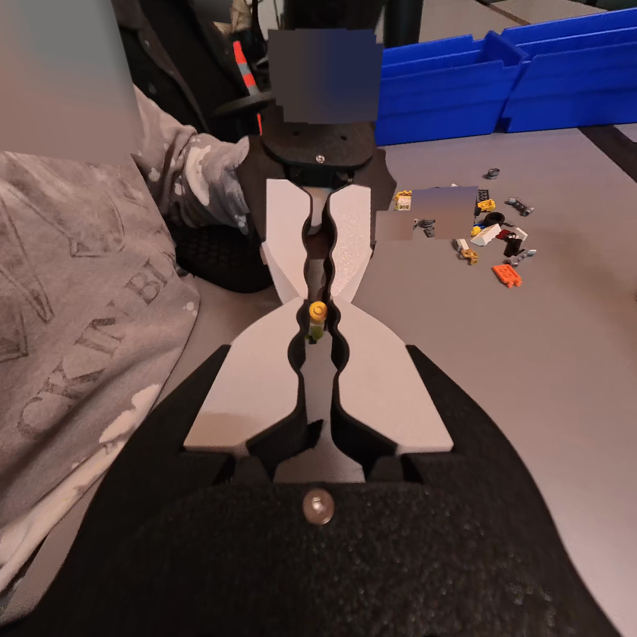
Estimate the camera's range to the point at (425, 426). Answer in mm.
68
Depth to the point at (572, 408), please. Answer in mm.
198
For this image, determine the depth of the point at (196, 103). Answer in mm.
837
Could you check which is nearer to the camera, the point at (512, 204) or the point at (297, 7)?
point at (297, 7)
